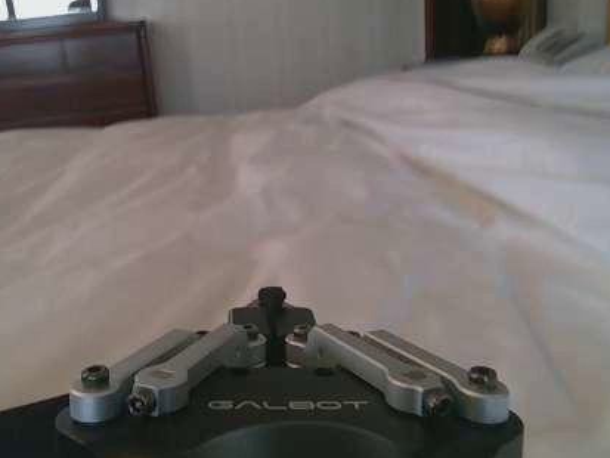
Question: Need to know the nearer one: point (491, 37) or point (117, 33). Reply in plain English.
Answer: Point (491, 37) is nearer the lens.

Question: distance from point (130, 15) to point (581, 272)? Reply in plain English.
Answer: About 10.1ft.

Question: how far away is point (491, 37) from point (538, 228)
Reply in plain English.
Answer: approx 6.0ft

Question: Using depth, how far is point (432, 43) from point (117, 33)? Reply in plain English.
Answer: It comes to 5.8ft.

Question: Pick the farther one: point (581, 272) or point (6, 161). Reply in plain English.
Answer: Point (6, 161) is further.

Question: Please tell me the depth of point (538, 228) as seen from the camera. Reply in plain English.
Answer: Close to 1.9ft.

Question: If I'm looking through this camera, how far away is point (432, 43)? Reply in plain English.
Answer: Somewhere near 10.9ft.

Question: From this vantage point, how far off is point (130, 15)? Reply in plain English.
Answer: That's 10.0ft.

